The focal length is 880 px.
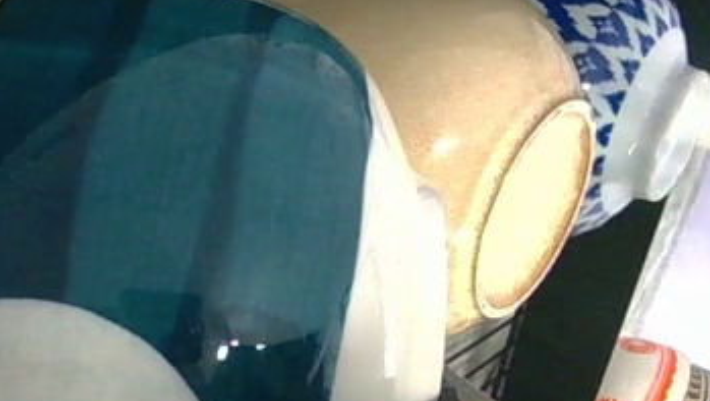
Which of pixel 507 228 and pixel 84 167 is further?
pixel 507 228

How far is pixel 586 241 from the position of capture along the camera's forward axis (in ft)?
1.398

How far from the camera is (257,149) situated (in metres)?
0.099

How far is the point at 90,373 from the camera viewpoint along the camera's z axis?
3.45 inches

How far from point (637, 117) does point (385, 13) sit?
145mm

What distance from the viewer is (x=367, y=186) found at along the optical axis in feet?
0.351

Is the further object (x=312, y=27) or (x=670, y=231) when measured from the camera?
(x=670, y=231)

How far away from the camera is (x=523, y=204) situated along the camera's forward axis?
0.218 metres

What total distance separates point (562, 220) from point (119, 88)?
169 millimetres

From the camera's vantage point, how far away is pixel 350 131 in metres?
0.108

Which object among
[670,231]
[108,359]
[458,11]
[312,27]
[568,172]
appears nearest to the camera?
[108,359]

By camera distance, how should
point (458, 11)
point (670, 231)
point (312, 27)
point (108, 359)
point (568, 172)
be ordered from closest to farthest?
point (108, 359) < point (312, 27) < point (458, 11) < point (568, 172) < point (670, 231)

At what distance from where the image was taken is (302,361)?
96 millimetres

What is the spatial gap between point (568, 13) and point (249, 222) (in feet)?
0.788

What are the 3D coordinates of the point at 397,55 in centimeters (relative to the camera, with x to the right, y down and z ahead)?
(0.9, -3.2, 19.9)

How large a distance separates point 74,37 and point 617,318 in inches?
14.48

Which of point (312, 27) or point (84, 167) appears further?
point (312, 27)

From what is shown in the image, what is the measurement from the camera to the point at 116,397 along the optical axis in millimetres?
88

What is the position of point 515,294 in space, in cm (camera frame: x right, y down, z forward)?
(4.1, 2.4, 23.4)

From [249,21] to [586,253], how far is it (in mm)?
342

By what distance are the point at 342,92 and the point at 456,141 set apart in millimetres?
90

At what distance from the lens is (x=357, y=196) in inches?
4.12

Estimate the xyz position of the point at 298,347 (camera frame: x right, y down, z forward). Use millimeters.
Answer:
(-6, 16, 96)
